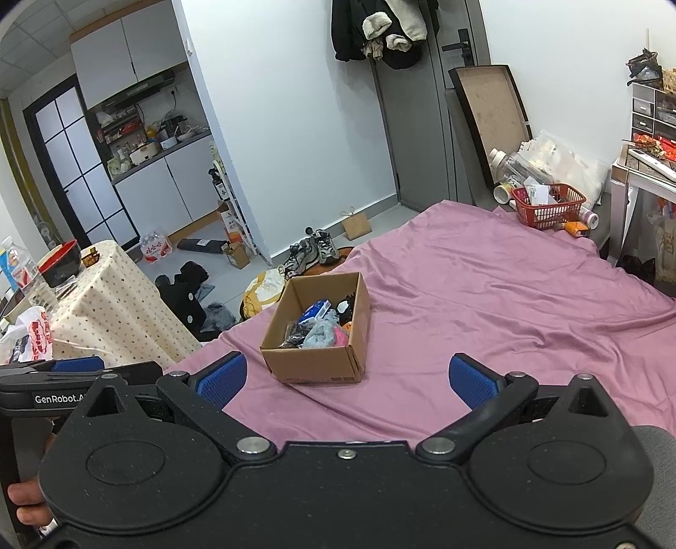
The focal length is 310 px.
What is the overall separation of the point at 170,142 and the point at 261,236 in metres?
1.362

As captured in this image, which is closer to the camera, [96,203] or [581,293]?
[581,293]

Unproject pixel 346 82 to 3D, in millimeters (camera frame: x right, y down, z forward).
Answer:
(-3, -1046, 1439)

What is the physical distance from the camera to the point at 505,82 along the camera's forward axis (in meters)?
0.886

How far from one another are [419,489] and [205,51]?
1.554m

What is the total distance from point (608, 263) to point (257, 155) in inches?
56.92

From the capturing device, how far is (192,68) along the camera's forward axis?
1122 millimetres

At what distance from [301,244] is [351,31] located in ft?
3.659

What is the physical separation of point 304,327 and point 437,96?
1.265 meters

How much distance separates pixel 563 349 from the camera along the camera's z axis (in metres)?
0.417

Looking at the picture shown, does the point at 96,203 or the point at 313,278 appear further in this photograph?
the point at 96,203

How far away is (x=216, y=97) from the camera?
1.153 meters

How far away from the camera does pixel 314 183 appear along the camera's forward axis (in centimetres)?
162.2

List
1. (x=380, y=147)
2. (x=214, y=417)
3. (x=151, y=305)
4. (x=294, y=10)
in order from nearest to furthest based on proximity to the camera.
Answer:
(x=214, y=417), (x=151, y=305), (x=294, y=10), (x=380, y=147)

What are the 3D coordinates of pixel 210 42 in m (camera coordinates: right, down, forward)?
(-0.605, -1.048, 0.998)

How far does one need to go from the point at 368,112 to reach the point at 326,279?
1.355 meters

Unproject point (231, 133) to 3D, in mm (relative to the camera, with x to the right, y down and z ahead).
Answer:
(-534, -672, 1271)

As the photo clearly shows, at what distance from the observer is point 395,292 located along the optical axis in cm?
65.3

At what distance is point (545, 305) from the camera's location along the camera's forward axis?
0.502m

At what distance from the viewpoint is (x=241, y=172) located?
1.386 metres

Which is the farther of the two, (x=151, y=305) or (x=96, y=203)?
(x=96, y=203)

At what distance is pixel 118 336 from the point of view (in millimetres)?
621

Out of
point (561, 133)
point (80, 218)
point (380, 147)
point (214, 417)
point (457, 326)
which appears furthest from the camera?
point (80, 218)
